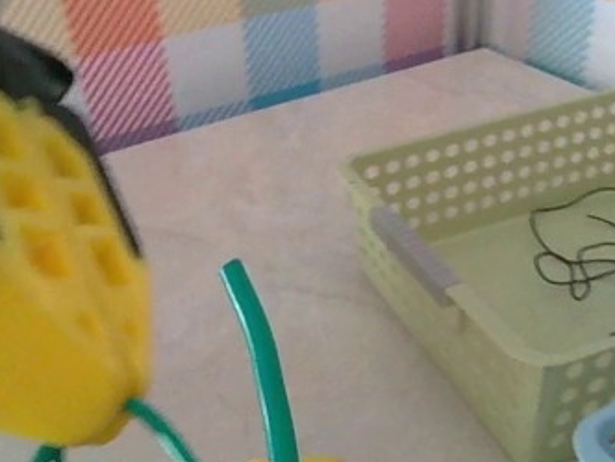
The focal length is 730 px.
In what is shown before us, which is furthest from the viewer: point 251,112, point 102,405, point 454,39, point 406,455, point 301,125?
point 454,39

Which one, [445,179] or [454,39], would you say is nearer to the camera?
[445,179]

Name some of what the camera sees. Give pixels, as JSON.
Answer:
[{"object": "green cable", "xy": [263, 370]}]

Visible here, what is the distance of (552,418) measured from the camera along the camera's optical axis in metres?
0.329

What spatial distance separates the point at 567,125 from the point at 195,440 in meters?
0.330

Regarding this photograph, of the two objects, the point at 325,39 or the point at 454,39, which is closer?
the point at 325,39

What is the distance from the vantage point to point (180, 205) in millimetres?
587

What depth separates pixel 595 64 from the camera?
746 mm

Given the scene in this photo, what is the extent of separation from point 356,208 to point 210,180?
20.0 centimetres

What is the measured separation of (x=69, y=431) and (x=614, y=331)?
1.244 feet

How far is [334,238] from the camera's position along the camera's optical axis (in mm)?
534

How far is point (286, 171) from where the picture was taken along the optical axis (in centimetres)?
62.1

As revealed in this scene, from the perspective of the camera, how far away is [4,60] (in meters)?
0.146

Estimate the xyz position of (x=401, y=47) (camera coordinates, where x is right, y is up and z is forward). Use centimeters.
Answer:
(11.0, 21.6, 86.1)

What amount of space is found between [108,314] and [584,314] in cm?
37.6

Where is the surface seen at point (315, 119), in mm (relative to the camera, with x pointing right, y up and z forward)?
(8, 107, 704)

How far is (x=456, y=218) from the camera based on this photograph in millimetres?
513

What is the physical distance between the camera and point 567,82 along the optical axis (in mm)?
786
